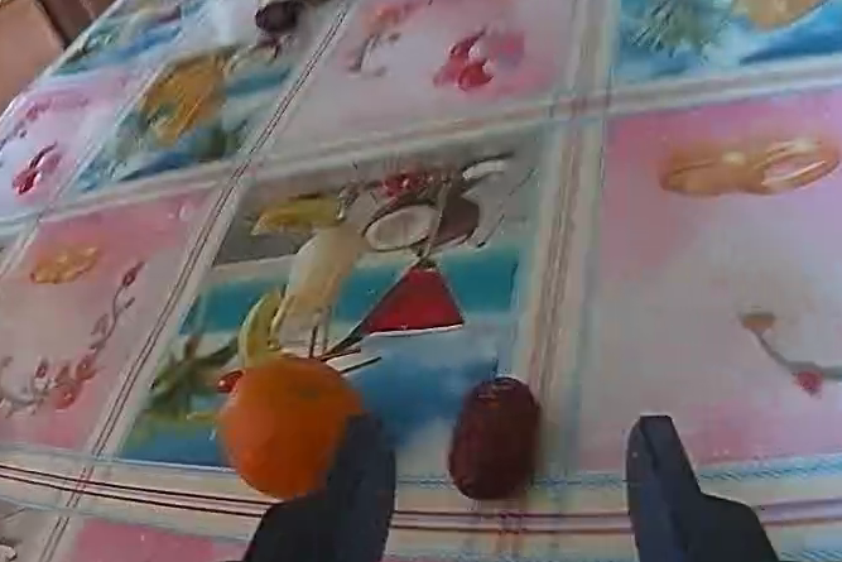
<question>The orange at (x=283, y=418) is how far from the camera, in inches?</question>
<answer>From the viewpoint of this photo, the orange at (x=283, y=418) is 6.7in away.</answer>
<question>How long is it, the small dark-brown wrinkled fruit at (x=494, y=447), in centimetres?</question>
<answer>The maximum extent of the small dark-brown wrinkled fruit at (x=494, y=447) is roughly 2.8cm.</answer>
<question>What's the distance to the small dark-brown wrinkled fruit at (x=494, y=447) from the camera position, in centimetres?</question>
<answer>The depth of the small dark-brown wrinkled fruit at (x=494, y=447) is 16.4cm.</answer>
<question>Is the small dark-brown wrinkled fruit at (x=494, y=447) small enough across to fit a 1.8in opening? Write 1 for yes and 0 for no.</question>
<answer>1</answer>
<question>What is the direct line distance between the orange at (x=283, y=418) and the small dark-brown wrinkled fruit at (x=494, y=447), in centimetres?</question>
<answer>In the real scene, the orange at (x=283, y=418) and the small dark-brown wrinkled fruit at (x=494, y=447) are separated by 4.9cm, point to point.</answer>
